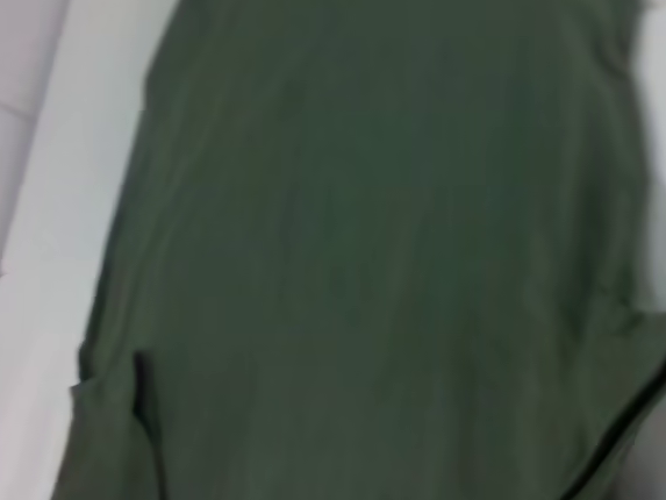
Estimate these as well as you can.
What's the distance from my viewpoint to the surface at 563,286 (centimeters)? 31.7 centimeters
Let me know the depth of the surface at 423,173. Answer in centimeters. 40.7 centimeters
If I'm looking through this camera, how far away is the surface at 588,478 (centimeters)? 28.7 centimeters
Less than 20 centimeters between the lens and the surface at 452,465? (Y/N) N
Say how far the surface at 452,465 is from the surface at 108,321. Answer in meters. 0.385 meters
